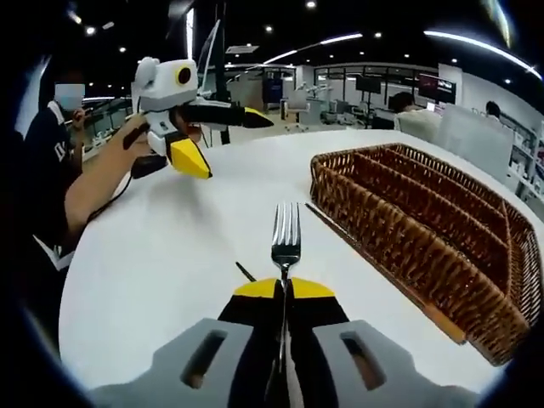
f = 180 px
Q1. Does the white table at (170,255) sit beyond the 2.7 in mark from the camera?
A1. yes

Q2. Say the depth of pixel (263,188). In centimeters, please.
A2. about 25.7 cm

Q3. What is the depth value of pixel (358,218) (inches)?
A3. about 6.0 in

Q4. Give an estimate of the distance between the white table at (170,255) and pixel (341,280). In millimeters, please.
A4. about 160 mm

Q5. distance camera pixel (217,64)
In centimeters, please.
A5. about 50.1 cm

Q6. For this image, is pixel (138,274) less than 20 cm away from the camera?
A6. yes

